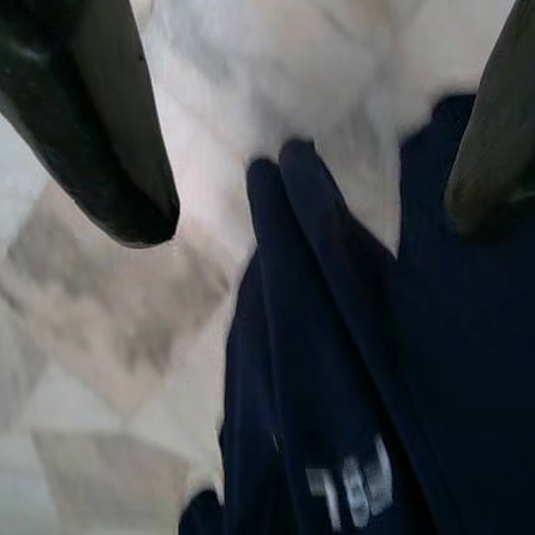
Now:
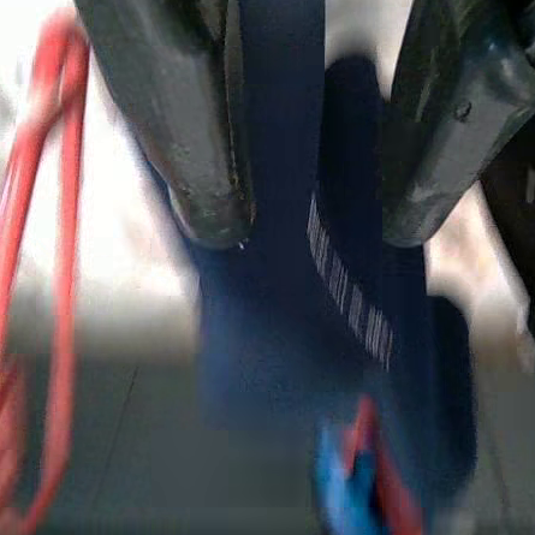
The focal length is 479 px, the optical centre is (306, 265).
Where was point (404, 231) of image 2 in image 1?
on the gripper
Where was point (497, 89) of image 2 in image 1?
on the gripper
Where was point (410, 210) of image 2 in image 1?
on the gripper
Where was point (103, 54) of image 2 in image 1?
on the gripper
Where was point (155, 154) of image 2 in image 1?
on the gripper
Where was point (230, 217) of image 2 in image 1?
on the gripper
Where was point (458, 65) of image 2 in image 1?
on the gripper
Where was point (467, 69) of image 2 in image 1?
on the gripper
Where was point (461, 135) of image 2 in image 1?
on the gripper
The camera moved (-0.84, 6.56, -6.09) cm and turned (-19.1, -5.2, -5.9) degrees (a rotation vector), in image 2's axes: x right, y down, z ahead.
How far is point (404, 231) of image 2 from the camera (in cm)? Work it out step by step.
Same point in image 1: it moves with the camera, so can't triangulate
Estimated depth ~ 9.3 cm
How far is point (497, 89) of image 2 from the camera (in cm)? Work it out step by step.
Same point in image 1: it moves with the camera, so can't triangulate
Estimated depth ~ 5.8 cm
